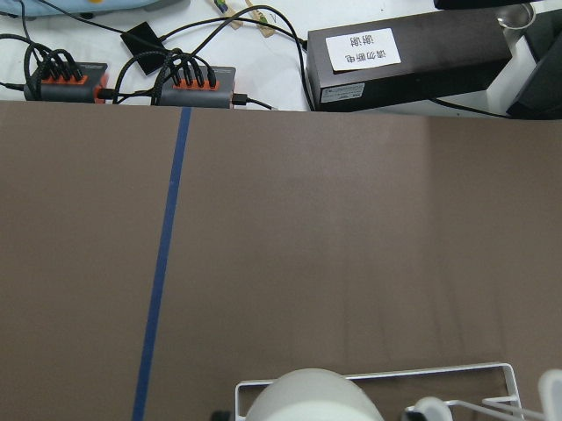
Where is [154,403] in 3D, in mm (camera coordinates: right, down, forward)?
(-108, 165, 344)

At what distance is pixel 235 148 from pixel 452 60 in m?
0.277

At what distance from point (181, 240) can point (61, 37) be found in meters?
0.399

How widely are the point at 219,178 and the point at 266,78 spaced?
0.693 ft

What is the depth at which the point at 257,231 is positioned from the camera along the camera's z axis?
15.10 inches

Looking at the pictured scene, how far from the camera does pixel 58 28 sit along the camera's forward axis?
578 mm

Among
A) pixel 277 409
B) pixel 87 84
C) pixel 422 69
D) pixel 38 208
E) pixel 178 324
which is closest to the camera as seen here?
pixel 277 409

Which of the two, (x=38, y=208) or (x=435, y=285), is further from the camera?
(x=38, y=208)

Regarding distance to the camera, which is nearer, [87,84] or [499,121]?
[499,121]

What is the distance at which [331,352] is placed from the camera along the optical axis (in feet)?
1.153

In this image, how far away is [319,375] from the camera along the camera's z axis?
0.187 meters

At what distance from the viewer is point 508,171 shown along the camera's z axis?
0.393m

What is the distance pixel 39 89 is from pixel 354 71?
365mm

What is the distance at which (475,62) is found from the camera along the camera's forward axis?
0.469 m

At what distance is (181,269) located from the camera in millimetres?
376

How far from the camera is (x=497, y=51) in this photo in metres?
0.472

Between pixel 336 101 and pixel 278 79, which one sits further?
pixel 278 79

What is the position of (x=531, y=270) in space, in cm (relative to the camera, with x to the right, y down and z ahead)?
(22.5, 5.6, 36.6)

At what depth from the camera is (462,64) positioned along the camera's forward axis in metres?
0.469

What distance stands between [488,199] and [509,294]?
0.089m

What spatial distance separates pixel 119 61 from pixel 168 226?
0.302m

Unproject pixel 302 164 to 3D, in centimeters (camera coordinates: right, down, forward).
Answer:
(2.0, -4.4, 40.1)

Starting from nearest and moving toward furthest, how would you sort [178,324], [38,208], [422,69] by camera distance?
1. [178,324]
2. [38,208]
3. [422,69]
